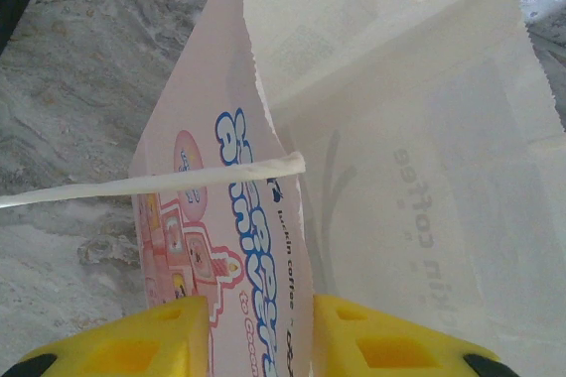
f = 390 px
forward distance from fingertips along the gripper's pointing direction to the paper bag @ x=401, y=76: 4in.
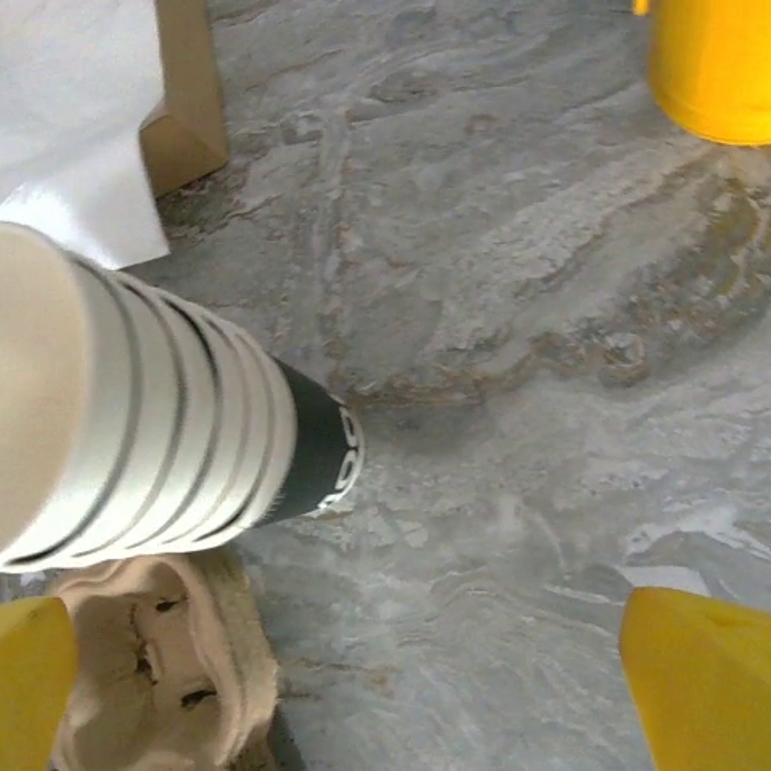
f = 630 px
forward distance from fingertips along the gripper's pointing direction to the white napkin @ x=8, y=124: 15in.
